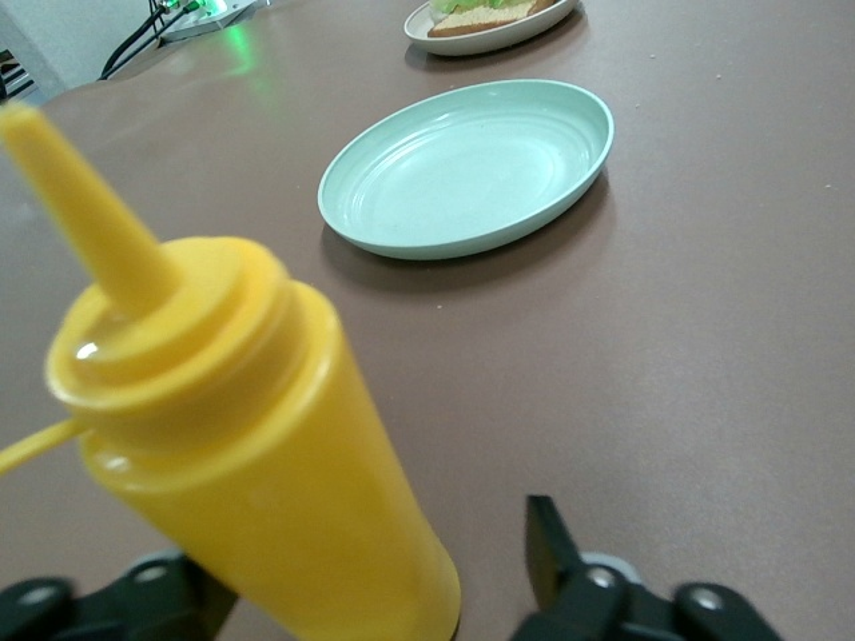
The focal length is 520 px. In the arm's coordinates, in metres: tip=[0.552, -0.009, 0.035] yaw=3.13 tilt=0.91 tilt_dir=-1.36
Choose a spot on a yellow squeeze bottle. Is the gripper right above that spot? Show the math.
Yellow squeeze bottle: pixel (203, 373)
Going straight down, the gripper lands at: (396, 510)
Offset right in the picture ~ 0.008 m (measured parallel to the ground, though from here the point appears left of the landing spot)
Offset up in the picture ~ -0.025 m (measured parallel to the ground, though from here the point appears above the landing spot)
Picture right, in the arm's axes = (cos(yaw), sin(yaw)) = (cos(3.13), sin(3.13)) = (-1.000, 0.012)
Picture up, in the arm's axes = (-sin(yaw), cos(yaw)) = (-0.012, -1.000)
Move = offset right * picture right + offset up * picture up = 0.008 * (-1.000, 0.012) + (-0.025) * (-0.012, -1.000) = (-0.008, 0.025) m
New position = tip + move = (0.552, -0.009) + (-0.008, 0.025) = (0.544, 0.016) m
Distance to move = sqrt((-0.008)**2 + 0.025**2) = 0.026 m
Lined up (within 0.02 m)? 0.026 >= 0.02, so no
